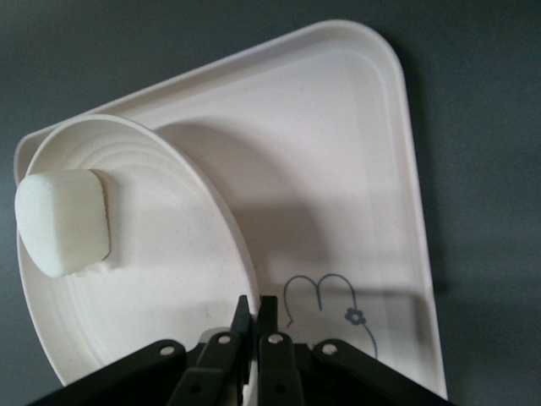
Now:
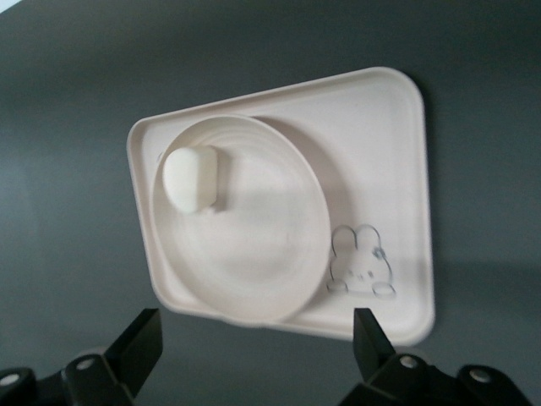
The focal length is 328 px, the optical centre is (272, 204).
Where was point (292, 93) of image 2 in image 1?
[208, 80]
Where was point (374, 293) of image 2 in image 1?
hidden
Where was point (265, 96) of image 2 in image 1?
[173, 89]
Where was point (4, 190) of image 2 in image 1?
out of view
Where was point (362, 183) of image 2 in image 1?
[320, 208]
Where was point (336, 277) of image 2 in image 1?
hidden
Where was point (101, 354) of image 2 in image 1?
on the gripper
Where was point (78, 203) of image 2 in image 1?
out of view
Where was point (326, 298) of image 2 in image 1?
hidden
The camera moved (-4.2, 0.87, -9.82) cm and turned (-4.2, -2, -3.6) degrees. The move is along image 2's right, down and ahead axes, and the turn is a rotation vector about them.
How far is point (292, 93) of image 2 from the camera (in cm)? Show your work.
Match in image 1: (208, 80)
Lens distortion: small
With the camera's turn undone = (208, 80) rotated by (4.2, 2, 3.6) degrees = (227, 49)
Parallax in x = 227 - 292 = -65 px
Pixels from centre = 227 - 272 = -45 px
Depth = (focal length * move right - pixels from centre * move ahead) / parallax = (328 * (-4.2) - (-45) * (-9.82)) / (-65) = (-1377.6 - 441.9) / (-65) = -1819.5 / (-65) = 28.0 cm
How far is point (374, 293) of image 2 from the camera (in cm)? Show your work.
Match in image 1: hidden, so can't triangulate
Estimated depth ~ 27.6 cm
